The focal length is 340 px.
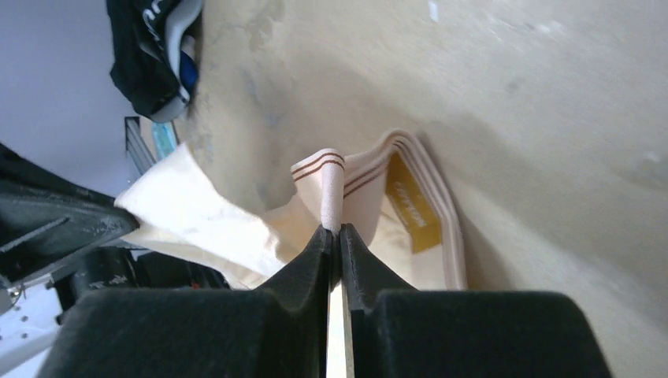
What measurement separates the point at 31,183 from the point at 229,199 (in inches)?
7.51

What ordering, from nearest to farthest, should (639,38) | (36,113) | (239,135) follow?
(639,38) → (239,135) → (36,113)

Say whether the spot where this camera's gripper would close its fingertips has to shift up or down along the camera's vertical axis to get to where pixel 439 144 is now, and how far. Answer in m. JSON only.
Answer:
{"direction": "up", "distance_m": 0.041}

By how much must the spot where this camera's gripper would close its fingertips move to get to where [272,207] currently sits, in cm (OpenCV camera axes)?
(-6.0, -0.4, 16.2)

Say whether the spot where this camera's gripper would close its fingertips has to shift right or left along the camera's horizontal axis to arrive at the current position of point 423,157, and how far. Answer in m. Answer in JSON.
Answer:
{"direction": "right", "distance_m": 0.045}

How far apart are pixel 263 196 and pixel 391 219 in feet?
0.518

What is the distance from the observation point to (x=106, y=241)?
20.9 centimetres

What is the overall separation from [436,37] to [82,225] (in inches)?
8.83

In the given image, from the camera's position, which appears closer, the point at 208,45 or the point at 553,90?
the point at 553,90

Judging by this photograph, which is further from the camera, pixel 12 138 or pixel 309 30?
pixel 12 138

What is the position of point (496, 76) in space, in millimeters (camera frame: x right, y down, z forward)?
(68, -52, 149)

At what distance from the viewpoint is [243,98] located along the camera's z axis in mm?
305

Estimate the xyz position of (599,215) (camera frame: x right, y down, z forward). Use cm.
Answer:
(10.2, 0.8, 13.3)

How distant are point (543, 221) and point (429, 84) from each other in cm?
8.4

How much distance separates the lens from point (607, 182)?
0.421 feet

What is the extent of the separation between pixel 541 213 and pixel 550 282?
0.104 feet

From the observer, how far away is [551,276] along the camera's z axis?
5.95 inches

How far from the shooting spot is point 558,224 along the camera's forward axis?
0.144 m

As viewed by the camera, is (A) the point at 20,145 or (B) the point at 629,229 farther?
(A) the point at 20,145

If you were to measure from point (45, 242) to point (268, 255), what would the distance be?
0.507 feet

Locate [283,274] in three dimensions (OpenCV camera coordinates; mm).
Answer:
(-15, 21, 89)

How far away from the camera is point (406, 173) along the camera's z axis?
0.183m

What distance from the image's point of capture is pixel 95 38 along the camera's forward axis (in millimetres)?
487

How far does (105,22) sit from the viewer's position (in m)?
0.479

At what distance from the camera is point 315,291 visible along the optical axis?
7.8 cm

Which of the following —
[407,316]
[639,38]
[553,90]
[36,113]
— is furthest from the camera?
[36,113]

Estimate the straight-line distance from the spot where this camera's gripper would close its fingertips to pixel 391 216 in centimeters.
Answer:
5.8
